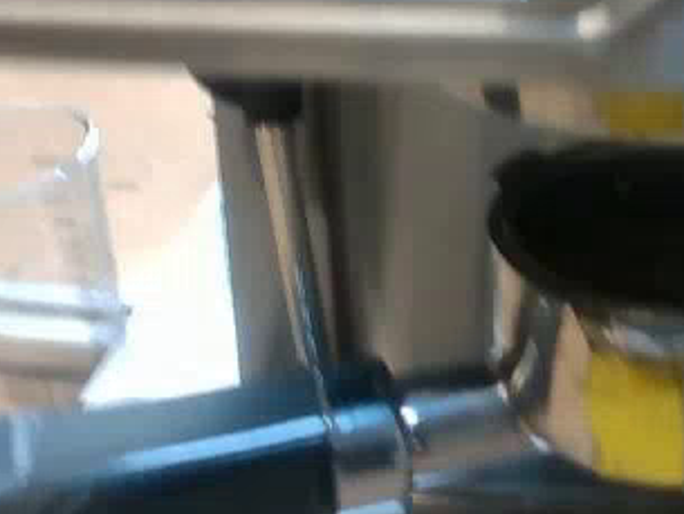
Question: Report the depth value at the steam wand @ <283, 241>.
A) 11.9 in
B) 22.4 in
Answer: A

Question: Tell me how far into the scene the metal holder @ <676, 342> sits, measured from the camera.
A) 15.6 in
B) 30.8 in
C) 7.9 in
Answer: C

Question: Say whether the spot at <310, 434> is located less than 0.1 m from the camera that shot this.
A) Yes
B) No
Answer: B

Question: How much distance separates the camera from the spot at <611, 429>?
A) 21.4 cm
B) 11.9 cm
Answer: A

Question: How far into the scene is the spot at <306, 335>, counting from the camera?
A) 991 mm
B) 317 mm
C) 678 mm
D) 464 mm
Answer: B

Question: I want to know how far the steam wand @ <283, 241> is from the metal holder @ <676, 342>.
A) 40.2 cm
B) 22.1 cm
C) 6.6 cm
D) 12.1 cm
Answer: D

